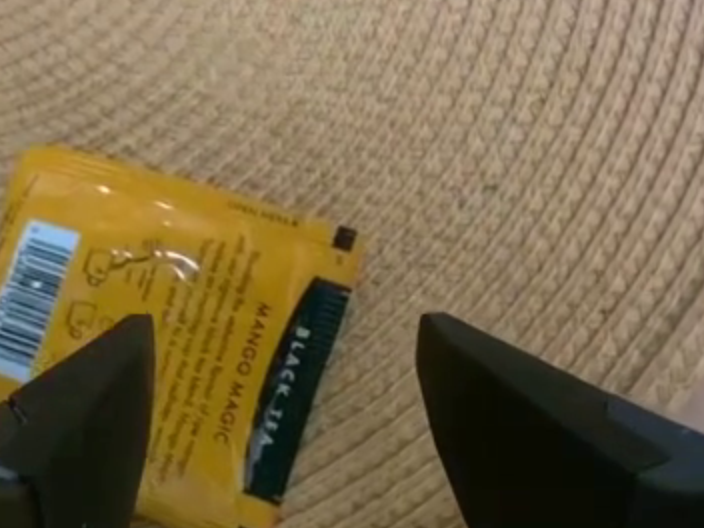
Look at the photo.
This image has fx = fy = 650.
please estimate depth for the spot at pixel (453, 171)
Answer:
Approximately 13.2 centimetres
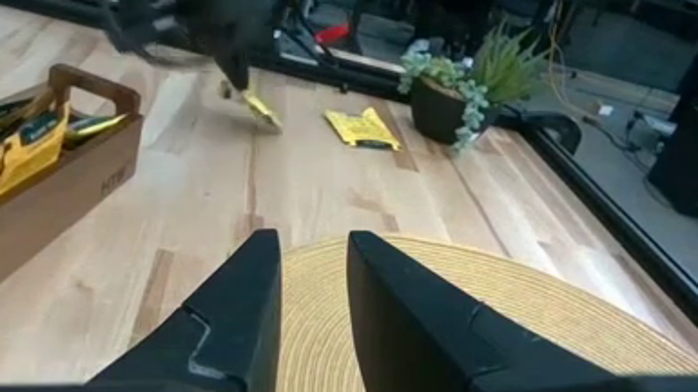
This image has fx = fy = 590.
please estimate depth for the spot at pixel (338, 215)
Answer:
Approximately 46.6 centimetres
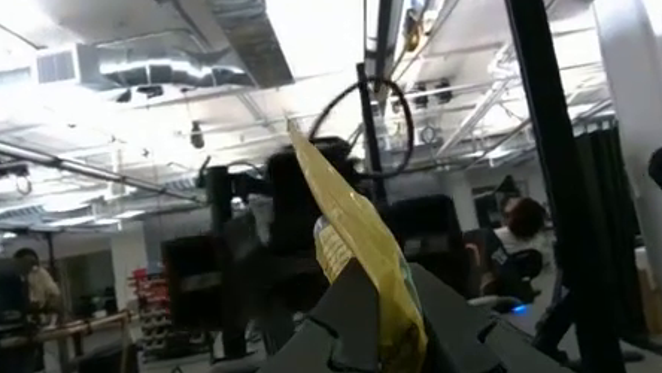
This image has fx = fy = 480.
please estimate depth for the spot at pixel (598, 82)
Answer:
Approximately 470.6 centimetres
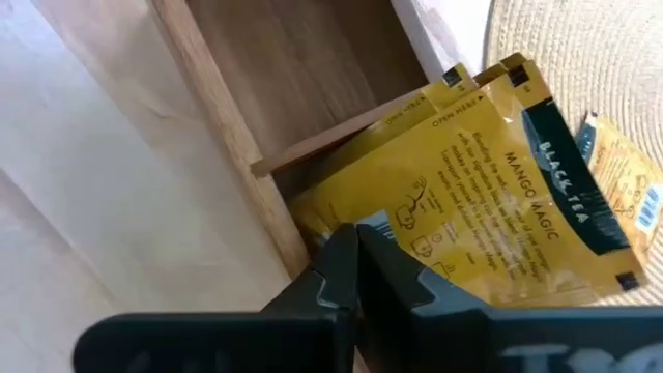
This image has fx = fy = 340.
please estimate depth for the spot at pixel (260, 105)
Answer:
Approximately 14.7 centimetres
